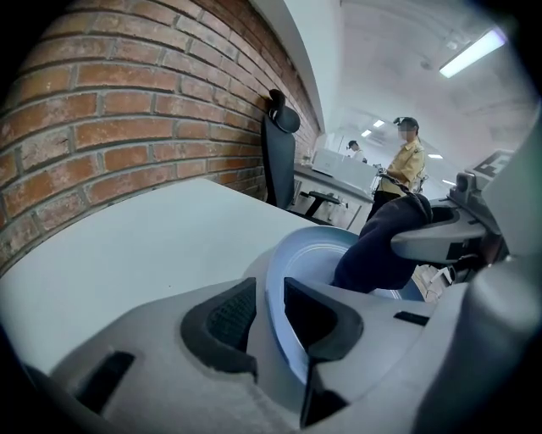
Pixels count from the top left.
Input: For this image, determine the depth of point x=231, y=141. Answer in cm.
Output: About 45.5 cm.
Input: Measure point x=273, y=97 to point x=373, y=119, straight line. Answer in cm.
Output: About 300.9 cm.
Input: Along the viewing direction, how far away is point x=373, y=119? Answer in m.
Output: About 1.900 m.
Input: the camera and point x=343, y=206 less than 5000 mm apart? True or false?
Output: True.
